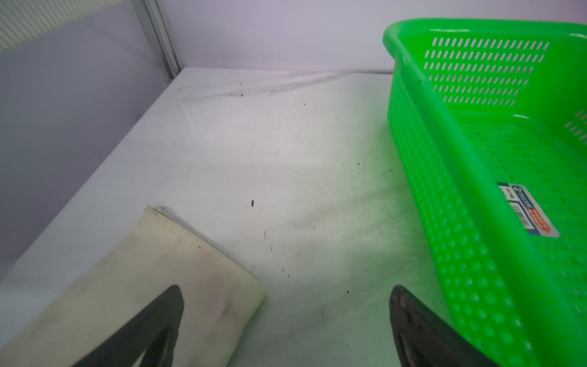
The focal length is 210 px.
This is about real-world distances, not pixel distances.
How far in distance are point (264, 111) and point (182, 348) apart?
0.259 m

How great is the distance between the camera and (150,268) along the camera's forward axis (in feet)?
0.513

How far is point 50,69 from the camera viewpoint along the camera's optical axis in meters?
0.221

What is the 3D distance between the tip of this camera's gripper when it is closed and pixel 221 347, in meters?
0.068

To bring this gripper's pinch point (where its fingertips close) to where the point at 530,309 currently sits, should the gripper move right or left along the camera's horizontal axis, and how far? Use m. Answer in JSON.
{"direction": "right", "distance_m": 0.077}

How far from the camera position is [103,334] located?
5.10 inches

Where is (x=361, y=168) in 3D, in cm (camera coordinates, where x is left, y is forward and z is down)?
(-8.1, 22.7, -1.3)

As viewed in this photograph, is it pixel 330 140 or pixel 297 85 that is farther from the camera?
pixel 297 85

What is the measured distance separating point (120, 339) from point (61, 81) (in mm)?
301

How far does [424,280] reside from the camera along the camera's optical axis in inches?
6.12

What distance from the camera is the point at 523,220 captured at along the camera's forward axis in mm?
184

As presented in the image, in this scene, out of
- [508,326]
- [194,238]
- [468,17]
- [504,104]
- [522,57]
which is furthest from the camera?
[468,17]

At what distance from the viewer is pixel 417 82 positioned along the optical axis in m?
0.145

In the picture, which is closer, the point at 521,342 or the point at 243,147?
the point at 521,342

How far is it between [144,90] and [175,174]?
22.8 centimetres

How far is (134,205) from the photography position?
203mm

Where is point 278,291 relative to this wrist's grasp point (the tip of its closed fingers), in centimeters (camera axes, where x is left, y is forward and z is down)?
(0.7, 5.7, 2.5)

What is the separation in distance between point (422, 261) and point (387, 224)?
0.036m

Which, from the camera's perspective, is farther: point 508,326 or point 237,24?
point 237,24

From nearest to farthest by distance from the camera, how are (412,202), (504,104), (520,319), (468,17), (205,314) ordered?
1. (520,319)
2. (205,314)
3. (412,202)
4. (504,104)
5. (468,17)

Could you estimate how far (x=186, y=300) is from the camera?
140 mm

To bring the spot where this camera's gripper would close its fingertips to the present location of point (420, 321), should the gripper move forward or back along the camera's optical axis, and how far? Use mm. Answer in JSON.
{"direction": "back", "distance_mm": 20}

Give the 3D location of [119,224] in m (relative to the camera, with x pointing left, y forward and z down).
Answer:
(0.155, 0.190, 0.038)

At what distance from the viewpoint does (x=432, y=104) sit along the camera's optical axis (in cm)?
12.8

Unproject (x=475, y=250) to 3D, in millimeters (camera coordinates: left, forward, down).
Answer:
(-102, 112, 35)

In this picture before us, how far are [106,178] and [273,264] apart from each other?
0.682 ft
